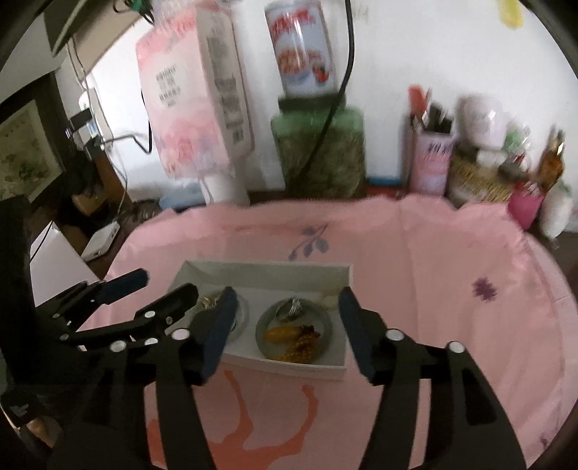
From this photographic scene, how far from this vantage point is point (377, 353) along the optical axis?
6.6 cm

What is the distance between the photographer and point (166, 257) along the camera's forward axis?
31.5cm

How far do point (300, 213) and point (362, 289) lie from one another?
0.375 ft

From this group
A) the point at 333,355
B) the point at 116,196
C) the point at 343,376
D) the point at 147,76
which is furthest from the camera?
the point at 116,196

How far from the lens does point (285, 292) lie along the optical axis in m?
0.232

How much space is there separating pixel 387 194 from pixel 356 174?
3.61 inches

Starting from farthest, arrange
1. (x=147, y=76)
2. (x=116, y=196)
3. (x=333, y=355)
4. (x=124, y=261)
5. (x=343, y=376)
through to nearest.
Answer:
(x=116, y=196) → (x=124, y=261) → (x=147, y=76) → (x=333, y=355) → (x=343, y=376)

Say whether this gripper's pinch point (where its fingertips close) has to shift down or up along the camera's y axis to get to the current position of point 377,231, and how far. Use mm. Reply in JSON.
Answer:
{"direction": "up", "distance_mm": 42}

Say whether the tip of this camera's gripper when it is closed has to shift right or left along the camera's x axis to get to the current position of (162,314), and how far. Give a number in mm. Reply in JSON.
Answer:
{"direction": "left", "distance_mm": 76}

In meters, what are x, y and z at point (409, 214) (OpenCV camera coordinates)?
(0.163, -0.029, 0.264)

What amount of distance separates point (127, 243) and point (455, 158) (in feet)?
1.813

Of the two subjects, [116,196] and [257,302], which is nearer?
[257,302]

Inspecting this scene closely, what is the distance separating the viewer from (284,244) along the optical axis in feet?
0.938

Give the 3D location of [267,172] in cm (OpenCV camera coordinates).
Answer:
(-3.6, -11.5, 39.1)

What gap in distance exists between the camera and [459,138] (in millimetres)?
235

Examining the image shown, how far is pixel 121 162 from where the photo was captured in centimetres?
46.8

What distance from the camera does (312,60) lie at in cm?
17.3

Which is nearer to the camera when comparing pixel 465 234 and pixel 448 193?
pixel 465 234

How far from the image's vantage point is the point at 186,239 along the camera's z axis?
1.103ft

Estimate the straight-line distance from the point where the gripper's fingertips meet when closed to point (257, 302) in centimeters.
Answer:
11.1

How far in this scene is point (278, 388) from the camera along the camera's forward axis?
0.523ft

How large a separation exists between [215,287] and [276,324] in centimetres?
9.6

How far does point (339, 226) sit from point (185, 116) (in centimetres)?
25.2

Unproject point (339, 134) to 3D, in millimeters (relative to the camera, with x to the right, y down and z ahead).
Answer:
(58, -115, 226)

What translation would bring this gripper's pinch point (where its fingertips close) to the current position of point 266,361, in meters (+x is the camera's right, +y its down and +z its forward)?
(-0.016, 0.052, 0.010)

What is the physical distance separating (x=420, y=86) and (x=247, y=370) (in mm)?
398
